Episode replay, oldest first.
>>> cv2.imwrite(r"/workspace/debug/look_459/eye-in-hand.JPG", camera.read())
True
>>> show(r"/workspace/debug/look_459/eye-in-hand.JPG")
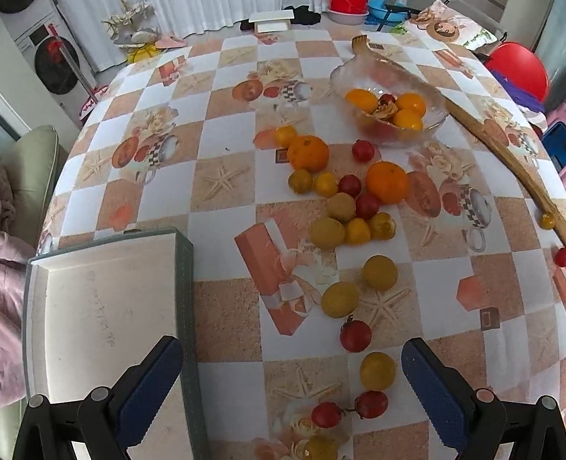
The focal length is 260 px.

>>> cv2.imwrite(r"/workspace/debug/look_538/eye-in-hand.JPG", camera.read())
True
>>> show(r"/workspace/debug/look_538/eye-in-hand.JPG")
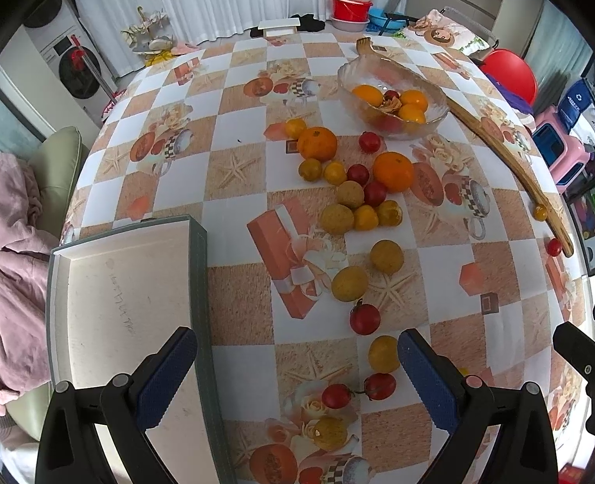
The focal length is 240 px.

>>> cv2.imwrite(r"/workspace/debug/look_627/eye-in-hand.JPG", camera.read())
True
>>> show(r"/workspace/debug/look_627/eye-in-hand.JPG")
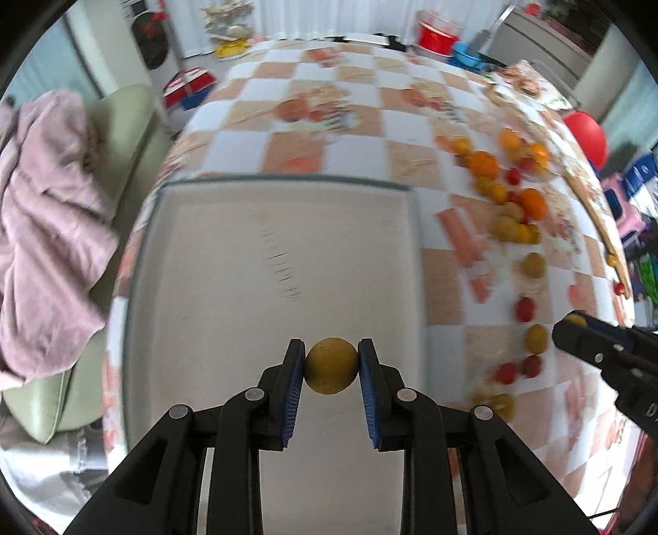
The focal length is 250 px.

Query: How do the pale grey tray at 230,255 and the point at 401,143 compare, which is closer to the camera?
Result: The pale grey tray at 230,255.
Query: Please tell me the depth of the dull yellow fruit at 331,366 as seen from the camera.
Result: About 0.105m.
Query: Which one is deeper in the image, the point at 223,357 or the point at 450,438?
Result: The point at 223,357.
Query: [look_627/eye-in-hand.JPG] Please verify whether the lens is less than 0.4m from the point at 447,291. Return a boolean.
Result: True
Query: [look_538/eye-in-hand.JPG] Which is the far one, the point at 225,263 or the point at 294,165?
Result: The point at 294,165.
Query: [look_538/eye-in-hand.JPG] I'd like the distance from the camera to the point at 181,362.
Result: About 0.085m.
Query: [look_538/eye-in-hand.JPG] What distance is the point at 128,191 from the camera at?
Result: About 0.234m.
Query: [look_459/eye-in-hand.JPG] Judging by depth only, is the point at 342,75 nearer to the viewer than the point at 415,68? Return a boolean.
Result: True
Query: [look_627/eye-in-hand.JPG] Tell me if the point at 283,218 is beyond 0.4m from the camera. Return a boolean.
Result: False
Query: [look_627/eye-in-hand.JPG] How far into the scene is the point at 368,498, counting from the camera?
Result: About 0.141m.
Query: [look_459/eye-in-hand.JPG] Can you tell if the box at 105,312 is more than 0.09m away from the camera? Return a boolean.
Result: True
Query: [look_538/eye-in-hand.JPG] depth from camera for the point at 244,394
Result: About 0.160m.
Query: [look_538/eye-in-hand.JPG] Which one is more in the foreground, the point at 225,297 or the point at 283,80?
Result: The point at 225,297.
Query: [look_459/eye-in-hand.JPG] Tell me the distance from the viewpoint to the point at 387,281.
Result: About 0.179m.
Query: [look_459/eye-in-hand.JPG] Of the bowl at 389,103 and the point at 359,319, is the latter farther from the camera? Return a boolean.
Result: False
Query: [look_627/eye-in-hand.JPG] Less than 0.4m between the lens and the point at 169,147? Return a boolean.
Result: False
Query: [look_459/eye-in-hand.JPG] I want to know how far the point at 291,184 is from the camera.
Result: About 0.223m.
